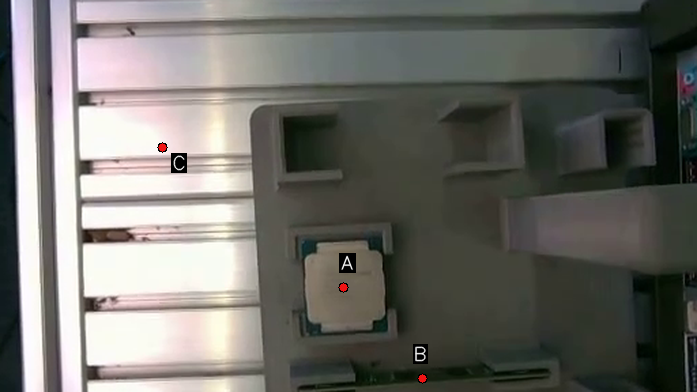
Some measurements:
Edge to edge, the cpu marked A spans 4cm.
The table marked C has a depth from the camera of 31cm.
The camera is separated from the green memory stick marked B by 30cm.
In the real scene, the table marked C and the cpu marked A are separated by 13cm, point to point.
